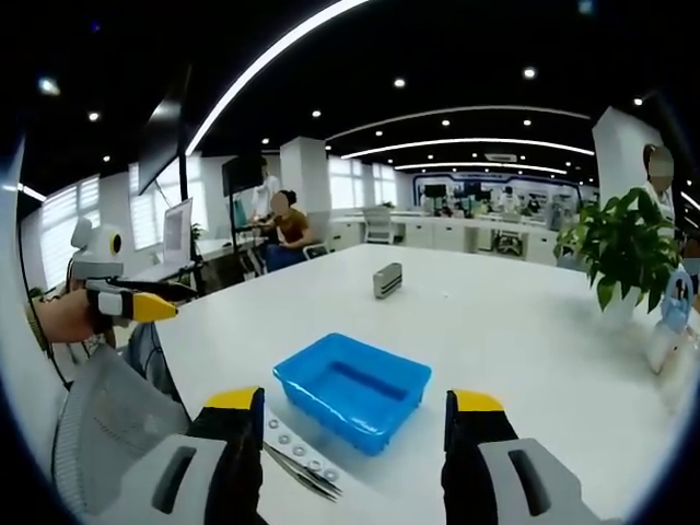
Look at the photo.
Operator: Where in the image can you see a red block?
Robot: no red block visible
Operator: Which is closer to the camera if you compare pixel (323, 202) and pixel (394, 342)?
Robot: pixel (394, 342)
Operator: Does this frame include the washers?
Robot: yep
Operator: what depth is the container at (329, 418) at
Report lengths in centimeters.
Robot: 21.5
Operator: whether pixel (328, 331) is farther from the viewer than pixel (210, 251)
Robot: nope
